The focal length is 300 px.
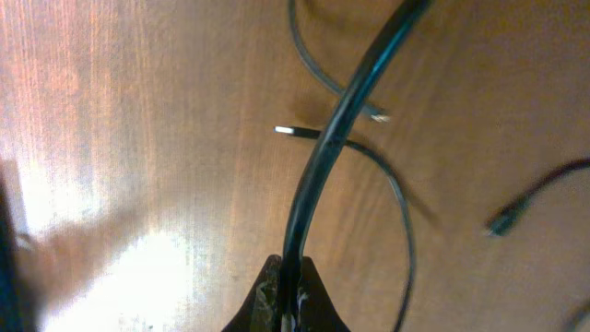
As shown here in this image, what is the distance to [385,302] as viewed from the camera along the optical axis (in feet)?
1.047

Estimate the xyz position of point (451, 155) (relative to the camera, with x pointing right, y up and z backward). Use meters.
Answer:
(0.139, 0.010, -0.267)

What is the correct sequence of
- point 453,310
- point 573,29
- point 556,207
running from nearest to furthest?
1. point 573,29
2. point 556,207
3. point 453,310

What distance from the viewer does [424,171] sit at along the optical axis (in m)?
0.272

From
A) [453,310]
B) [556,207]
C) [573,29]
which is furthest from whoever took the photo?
[453,310]

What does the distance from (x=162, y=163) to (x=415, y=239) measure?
9.85 inches

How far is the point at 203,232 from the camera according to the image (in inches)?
11.45

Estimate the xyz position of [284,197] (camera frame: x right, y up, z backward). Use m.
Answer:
(-0.011, -0.029, -0.279)

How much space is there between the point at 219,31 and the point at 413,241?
25.8cm

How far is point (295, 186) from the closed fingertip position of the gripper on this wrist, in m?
0.181

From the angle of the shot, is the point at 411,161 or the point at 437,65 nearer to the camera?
the point at 437,65

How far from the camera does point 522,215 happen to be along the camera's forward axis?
0.287 metres

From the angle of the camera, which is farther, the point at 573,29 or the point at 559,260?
the point at 559,260

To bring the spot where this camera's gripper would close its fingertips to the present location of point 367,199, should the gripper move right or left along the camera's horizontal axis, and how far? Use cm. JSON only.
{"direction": "right", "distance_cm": 6.8}

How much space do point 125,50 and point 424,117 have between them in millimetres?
252

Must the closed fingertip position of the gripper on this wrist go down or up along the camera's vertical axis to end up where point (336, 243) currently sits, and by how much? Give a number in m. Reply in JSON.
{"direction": "down", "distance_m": 0.042}

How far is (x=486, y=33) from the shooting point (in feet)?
0.771

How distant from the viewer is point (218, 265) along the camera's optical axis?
0.303 metres

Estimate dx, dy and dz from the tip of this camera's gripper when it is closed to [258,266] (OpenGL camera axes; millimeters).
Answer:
(-37, -67, -208)

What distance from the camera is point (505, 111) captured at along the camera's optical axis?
0.255 m

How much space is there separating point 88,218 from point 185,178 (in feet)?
0.354

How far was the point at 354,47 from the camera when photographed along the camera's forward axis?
0.238 m

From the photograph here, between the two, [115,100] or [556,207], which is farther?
[556,207]

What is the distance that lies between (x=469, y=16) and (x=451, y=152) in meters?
0.111

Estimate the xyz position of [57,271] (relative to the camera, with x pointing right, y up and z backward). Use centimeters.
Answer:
(-24.6, -10.8, -30.5)

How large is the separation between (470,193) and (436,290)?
11.4cm

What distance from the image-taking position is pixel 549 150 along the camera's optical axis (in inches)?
10.47
